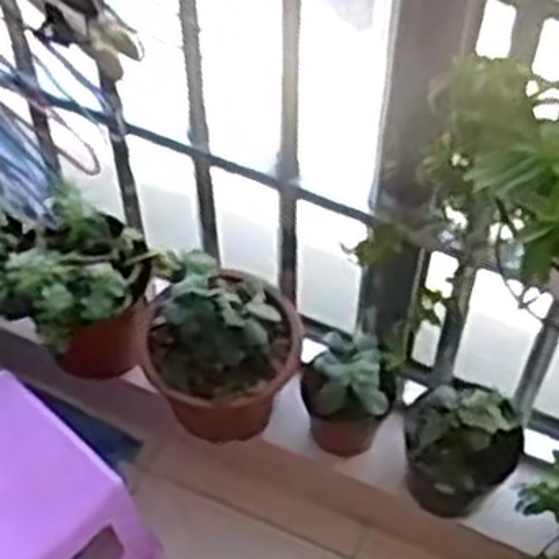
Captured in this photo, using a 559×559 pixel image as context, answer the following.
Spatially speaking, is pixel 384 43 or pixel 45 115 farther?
pixel 45 115

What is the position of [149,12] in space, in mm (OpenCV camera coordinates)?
(-118, -243, 1080)

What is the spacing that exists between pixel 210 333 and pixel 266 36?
32.9 centimetres

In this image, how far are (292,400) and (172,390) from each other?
189 millimetres

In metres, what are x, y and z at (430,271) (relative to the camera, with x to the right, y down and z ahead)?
(0.164, -0.008, 1.231)

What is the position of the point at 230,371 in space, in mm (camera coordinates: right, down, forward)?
(-56, 106, 1301)

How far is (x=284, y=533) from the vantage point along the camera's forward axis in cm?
149.2

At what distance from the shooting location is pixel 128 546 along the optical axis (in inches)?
53.00

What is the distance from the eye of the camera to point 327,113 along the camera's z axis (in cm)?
111.2

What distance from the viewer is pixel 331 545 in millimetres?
1475

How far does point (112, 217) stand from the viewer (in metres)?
1.38

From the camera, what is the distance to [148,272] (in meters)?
1.36

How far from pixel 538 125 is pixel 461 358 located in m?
0.63

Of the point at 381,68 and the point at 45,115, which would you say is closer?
the point at 381,68

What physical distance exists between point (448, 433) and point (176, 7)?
54.5cm

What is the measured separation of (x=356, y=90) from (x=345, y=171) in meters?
0.10

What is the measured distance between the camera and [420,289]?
4.135ft

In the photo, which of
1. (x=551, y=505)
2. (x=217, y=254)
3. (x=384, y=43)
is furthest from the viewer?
(x=217, y=254)

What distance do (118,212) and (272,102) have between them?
305 millimetres

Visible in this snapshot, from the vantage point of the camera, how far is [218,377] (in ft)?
4.25

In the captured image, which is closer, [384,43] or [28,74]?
[384,43]

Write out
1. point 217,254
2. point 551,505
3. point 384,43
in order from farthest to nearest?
point 217,254, point 551,505, point 384,43

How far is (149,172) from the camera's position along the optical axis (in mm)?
1339
